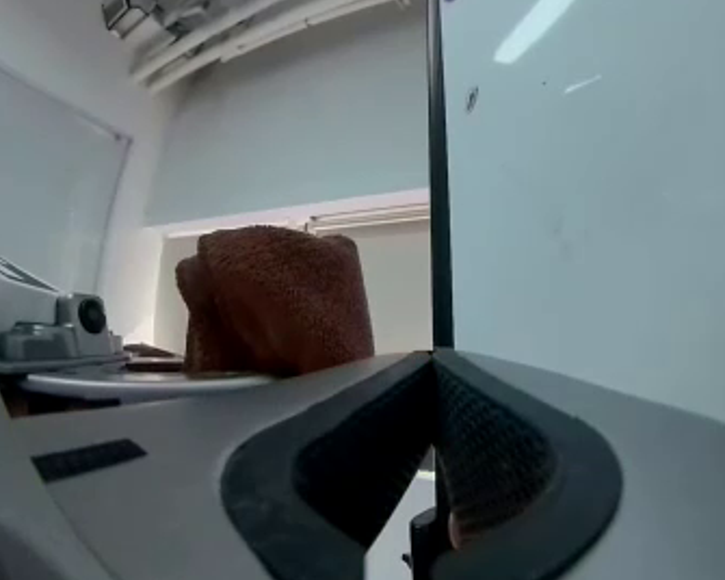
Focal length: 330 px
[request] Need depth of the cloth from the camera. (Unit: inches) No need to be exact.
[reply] 5 inches
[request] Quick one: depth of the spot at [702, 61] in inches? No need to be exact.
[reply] 4 inches
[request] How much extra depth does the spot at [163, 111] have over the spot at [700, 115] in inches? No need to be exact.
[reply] 82 inches
